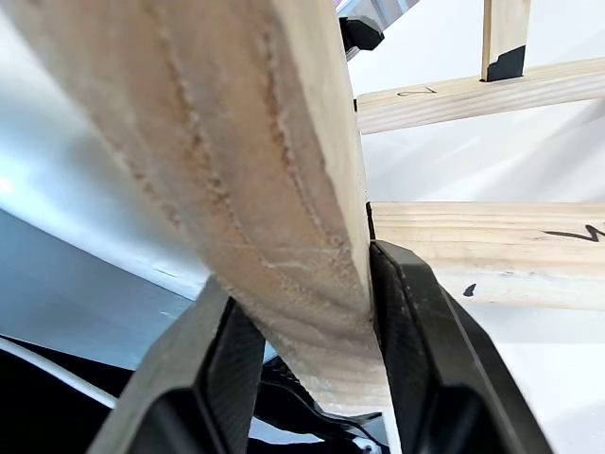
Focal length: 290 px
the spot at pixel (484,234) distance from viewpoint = 11cm
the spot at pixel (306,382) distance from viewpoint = 11cm
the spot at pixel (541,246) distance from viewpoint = 10cm
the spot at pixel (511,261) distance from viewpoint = 10cm
